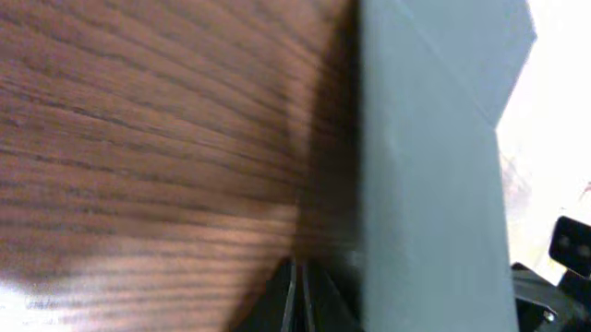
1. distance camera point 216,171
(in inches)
That's 3.6 inches.
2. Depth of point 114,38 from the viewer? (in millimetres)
Roughly 65 millimetres.
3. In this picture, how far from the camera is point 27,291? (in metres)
The camera is 0.071 metres from point 27,291.
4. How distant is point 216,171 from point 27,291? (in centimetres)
I'd say 5.3 centimetres.
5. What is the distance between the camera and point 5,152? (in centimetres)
It's roughly 6.0 centimetres from the lens.
